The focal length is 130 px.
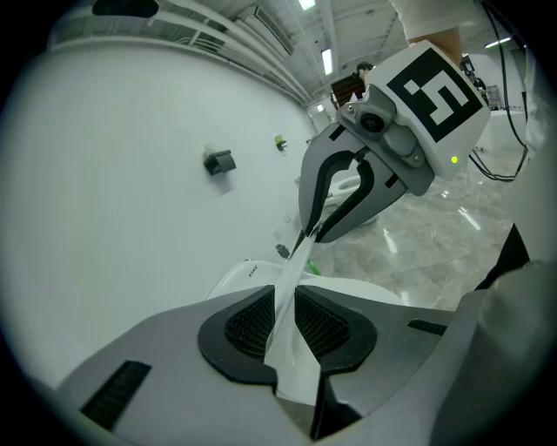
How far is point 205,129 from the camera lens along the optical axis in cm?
76.6

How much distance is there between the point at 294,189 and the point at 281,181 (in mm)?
281

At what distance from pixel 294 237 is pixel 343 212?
1.300 m

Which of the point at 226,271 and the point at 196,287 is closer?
the point at 196,287

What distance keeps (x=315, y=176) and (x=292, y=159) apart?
6.580ft

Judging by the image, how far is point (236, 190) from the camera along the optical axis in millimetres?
909

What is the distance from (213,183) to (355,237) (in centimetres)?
122.9

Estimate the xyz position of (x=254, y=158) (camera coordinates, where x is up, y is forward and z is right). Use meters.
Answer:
(0.588, 1.159, -0.258)

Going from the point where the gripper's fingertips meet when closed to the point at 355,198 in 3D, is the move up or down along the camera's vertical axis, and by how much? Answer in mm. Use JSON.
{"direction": "up", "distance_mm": 75}

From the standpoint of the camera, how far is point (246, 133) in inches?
44.99

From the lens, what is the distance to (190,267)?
0.551 m

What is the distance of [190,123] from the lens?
0.662 m

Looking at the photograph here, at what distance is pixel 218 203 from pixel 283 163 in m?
1.133

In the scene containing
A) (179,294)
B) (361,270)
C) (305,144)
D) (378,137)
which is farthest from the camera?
(305,144)

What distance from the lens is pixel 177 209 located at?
0.558m

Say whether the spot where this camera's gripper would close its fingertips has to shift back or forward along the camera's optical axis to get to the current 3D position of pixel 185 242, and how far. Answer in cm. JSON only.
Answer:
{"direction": "forward", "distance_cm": 45.3}

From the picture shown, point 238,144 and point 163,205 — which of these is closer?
point 163,205

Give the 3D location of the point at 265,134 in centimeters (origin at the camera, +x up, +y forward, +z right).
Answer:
(104.6, 141.3, -20.5)

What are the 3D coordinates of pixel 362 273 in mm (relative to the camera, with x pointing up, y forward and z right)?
(-359, 799, 558)

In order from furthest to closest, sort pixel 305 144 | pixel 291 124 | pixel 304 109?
pixel 304 109
pixel 305 144
pixel 291 124

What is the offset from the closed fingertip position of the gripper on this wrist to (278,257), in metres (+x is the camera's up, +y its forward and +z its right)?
(-0.259, 1.008, -0.035)

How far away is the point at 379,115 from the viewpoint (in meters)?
0.065

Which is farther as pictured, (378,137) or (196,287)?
(196,287)

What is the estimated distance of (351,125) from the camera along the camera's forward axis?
0.089 m

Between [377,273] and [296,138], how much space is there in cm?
260.6

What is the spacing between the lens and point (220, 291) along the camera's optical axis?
366 millimetres

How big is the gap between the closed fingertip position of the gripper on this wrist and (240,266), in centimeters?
40.2
